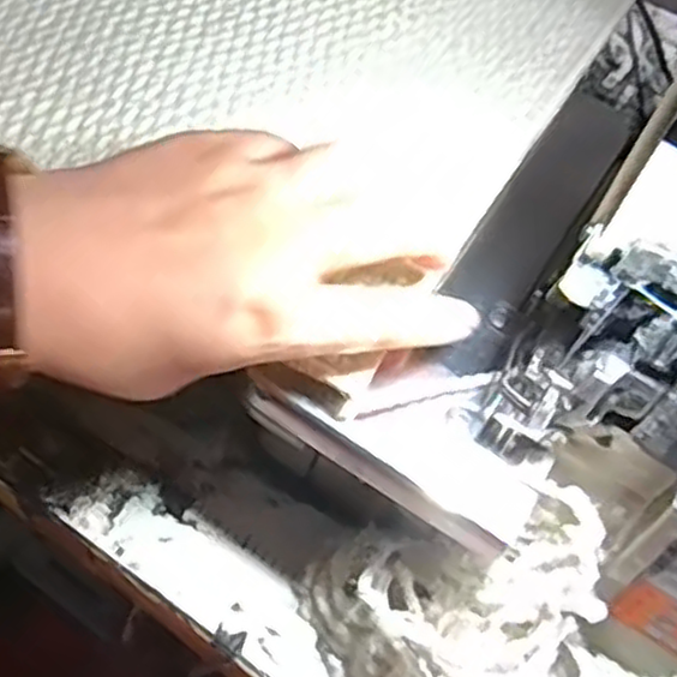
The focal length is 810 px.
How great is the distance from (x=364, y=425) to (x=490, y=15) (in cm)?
22.8

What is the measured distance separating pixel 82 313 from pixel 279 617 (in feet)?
0.614

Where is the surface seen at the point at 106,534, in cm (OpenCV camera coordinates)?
(-10.4, 8.7, 34.4)

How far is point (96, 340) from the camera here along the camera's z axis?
8.39 inches

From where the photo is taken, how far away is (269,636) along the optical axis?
0.336 m

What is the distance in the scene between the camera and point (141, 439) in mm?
367

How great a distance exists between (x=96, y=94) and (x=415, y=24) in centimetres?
15.6

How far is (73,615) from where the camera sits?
0.985m

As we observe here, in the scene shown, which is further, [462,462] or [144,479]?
[144,479]

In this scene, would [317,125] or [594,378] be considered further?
[317,125]

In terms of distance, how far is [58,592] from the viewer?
98.5 cm

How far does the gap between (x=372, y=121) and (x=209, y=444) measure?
0.162m

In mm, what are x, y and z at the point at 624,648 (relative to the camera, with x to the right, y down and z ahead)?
(110, 124, 343)

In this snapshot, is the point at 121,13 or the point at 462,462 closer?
the point at 462,462

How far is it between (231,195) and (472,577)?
0.172 meters

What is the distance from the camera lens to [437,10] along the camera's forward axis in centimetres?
40.2

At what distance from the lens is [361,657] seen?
330 millimetres

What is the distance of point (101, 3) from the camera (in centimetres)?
35.9

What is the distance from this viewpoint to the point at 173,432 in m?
0.374

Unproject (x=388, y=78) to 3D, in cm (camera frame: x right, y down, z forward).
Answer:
(1.9, -11.4, 36.7)

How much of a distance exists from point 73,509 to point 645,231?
25.0 centimetres
